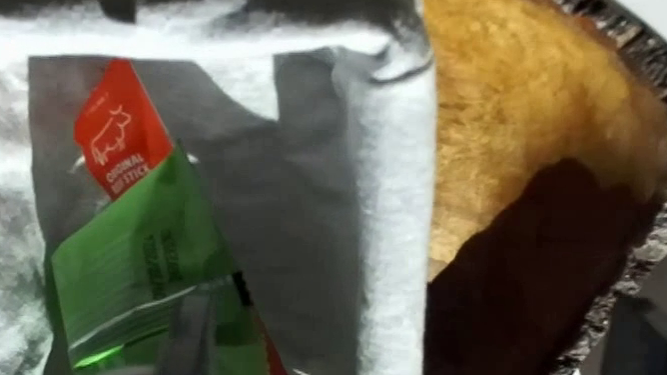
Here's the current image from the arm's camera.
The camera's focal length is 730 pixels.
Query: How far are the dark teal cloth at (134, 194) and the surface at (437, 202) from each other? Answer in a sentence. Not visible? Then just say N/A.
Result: N/A
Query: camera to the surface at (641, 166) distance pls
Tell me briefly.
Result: Roughly 24.1 centimeters from the viewpoint.
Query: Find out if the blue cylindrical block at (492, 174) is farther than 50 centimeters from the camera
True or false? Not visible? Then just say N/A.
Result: N/A
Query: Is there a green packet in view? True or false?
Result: True.
